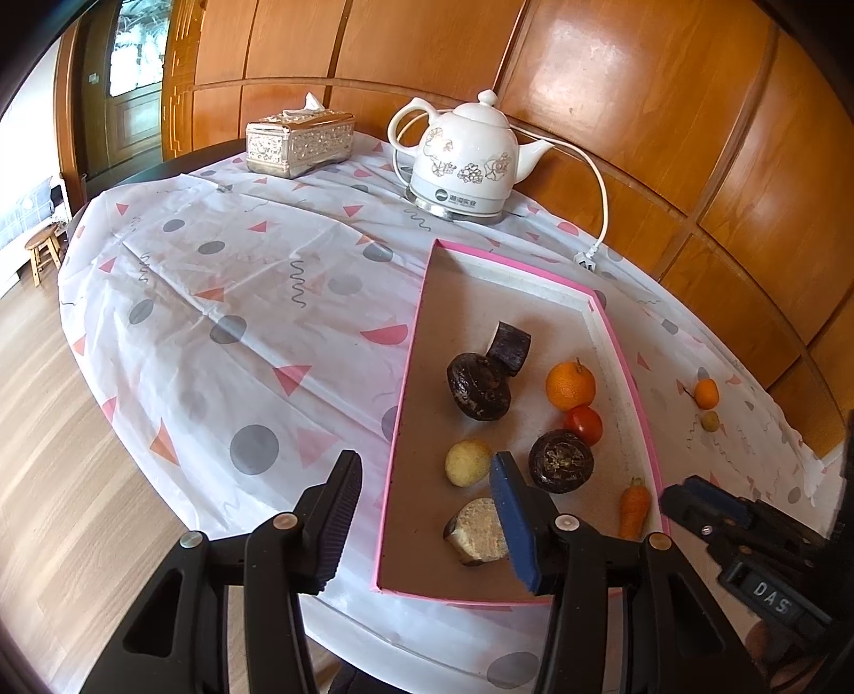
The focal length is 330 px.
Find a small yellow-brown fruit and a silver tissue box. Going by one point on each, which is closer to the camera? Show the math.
Small yellow-brown fruit: at (467, 461), depth ~ 16.7 cm
Silver tissue box: at (289, 143), depth ~ 36.9 cm
Comparison: 16.7 < 36.9
Answer: small yellow-brown fruit
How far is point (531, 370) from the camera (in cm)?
25.2
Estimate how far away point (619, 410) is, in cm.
24.0
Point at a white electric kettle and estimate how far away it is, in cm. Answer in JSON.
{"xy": [469, 157], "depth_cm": 34.5}
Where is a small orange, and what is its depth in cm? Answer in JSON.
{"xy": [570, 384], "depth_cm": 21.3}
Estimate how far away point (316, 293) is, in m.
0.258
